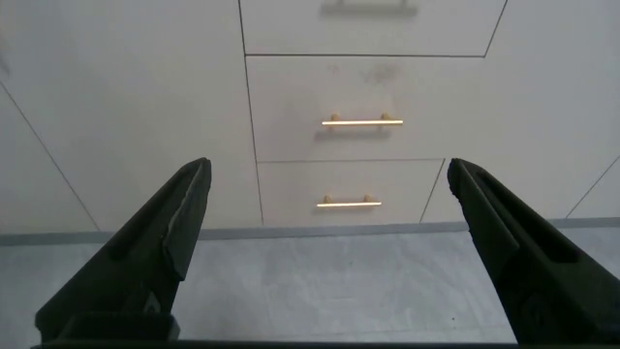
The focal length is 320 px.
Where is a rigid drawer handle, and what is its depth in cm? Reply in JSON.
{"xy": [369, 203], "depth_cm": 69.7}
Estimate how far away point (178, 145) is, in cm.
56.5
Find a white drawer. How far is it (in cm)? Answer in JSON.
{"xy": [420, 88], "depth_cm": 53.3}
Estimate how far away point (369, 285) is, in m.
0.763
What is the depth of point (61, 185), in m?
0.599
